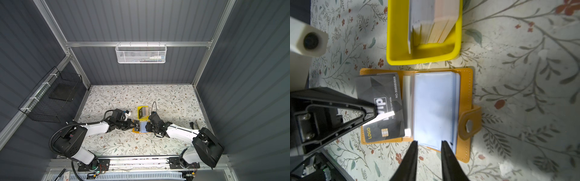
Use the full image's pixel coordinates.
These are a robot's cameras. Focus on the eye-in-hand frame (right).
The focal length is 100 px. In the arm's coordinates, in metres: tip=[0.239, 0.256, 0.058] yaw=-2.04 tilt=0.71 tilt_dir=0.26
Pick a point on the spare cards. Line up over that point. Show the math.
Spare cards: at (440, 20)
Where the gripper would land: (445, 131)
Offset right in the picture ≈ 0.013 m (as if seen from straight overhead; perspective puts the point's pixel left of the landing spot)
Offset up in the picture ≈ 0.110 m
Picture right, in the arm's axes = (cos(yaw), sin(yaw)) = (cos(-2.04), sin(-2.04)) = (-0.452, -0.892)
Picture up, in the arm's axes = (-sin(yaw), cos(yaw)) = (0.892, -0.452)
Move = offset right × picture right + offset up × picture up = 0.013 × (-0.452, -0.892) + 0.110 × (0.892, -0.452) = (0.092, -0.061) m
Goal = tip + move = (0.239, 0.256) + (0.092, -0.061) = (0.331, 0.195) m
Length of the move = √(0.092² + (-0.061)²) = 0.110 m
Lined up already (within 0.02 m)? 0.110 ≥ 0.02, so no
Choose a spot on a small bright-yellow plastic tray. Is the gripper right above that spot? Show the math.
Small bright-yellow plastic tray: at (420, 60)
Where the gripper would land: (445, 131)
Offset right in the picture ≈ -0.013 m
Offset up in the picture ≈ 0.080 m
Picture right, in the arm's axes = (cos(yaw), sin(yaw)) = (cos(-2.04), sin(-2.04)) = (-0.452, -0.892)
Picture up, in the arm's axes = (-sin(yaw), cos(yaw)) = (0.892, -0.452)
Move = offset right × picture right + offset up × picture up = -0.013 × (-0.452, -0.892) + 0.080 × (0.892, -0.452) = (0.077, -0.025) m
Goal = tip + move = (0.239, 0.256) + (0.077, -0.025) = (0.316, 0.231) m
Length of the move = √(0.077² + (-0.025)²) = 0.081 m
Lined up (within 0.02 m)? 0.081 ≥ 0.02, so no
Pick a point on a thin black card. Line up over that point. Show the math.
Thin black card: at (381, 94)
Where the gripper would land: (445, 131)
Offset right in the picture ≈ -0.074 m
Offset up in the picture ≈ 0.046 m
Picture right, in the arm's axes = (cos(yaw), sin(yaw)) = (cos(-2.04), sin(-2.04)) = (-0.452, -0.892)
Picture up, in the arm's axes = (-sin(yaw), cos(yaw)) = (0.892, -0.452)
Move = offset right × picture right + offset up × picture up = -0.074 × (-0.452, -0.892) + 0.046 × (0.892, -0.452) = (0.074, 0.045) m
Goal = tip + move = (0.239, 0.256) + (0.074, 0.045) = (0.313, 0.301) m
Length of the move = √(0.074² + 0.045²) = 0.087 m
Lined up already (within 0.02 m)? 0.087 ≥ 0.02, so no
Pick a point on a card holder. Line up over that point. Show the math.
Card holder: at (467, 87)
Where the gripper would land: (445, 131)
Offset right in the picture ≈ 0.027 m
Offset up in the picture ≈ 0.052 m
Picture right, in the arm's axes = (cos(yaw), sin(yaw)) = (cos(-2.04), sin(-2.04)) = (-0.452, -0.892)
Picture up, in the arm's axes = (-sin(yaw), cos(yaw)) = (0.892, -0.452)
Move = offset right × picture right + offset up × picture up = 0.027 × (-0.452, -0.892) + 0.052 × (0.892, -0.452) = (0.034, -0.048) m
Goal = tip + move = (0.239, 0.256) + (0.034, -0.048) = (0.273, 0.208) m
Length of the move = √(0.034² + (-0.048)²) = 0.059 m
Lined up already (within 0.02 m)? 0.059 ≥ 0.02, so no
